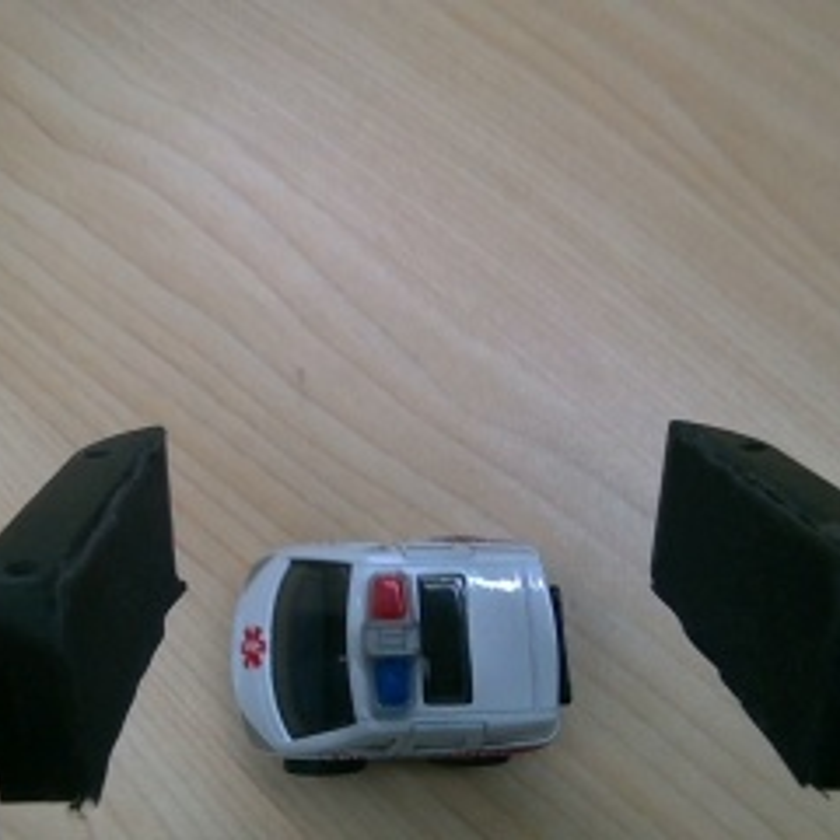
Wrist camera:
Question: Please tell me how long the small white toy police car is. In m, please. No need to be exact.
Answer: Probably 0.06 m.

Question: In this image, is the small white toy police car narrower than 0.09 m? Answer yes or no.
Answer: yes

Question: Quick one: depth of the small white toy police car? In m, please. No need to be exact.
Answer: About 0.13 m.

